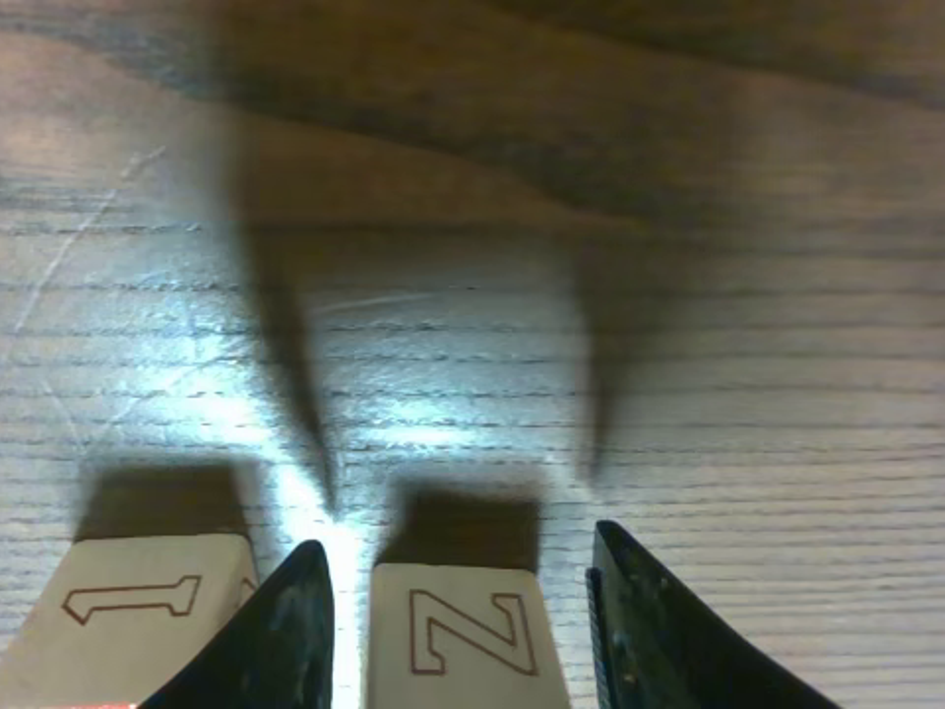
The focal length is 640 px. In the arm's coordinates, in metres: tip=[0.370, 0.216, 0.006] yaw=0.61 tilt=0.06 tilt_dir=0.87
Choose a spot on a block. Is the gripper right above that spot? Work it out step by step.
Block: pixel (463, 652)
Going straight down, the gripper lands at: (436, 527)
Error right in the image ≈ 0.004 m
Error up in the image ≈ -0.010 m
Image right, in the arm's axes = (cos(yaw), sin(yaw)) = (cos(0.61), sin(0.61)) = (0.820, 0.573)
Image up, in the arm's axes = (-sin(yaw), cos(yaw)) = (-0.573, 0.820)
Move = error right * image right + error up * image up = 0.004 * (0.820, 0.573) + (-0.010) * (-0.573, 0.820) = (0.009, -0.006) m
New position = tip + move = (0.370, 0.216) + (0.009, -0.006) = (0.379, 0.210) m
Distance to move = sqrt(0.009^2 + (-0.006)^2) = 0.011 m
Lined up (within 0.02 m)? 0.011 < 0.02, so yes
